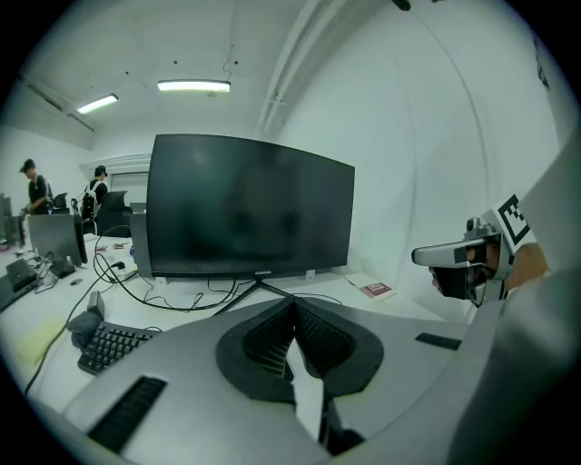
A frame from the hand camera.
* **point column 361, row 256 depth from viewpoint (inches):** 26.9
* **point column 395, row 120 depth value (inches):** 17.9
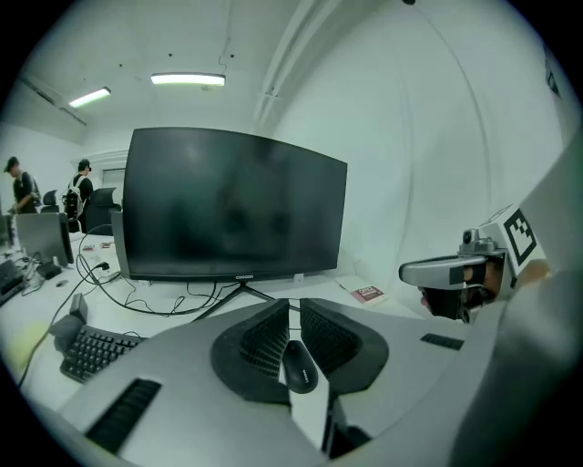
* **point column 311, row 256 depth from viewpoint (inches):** 15.9
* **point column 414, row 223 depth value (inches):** 15.9
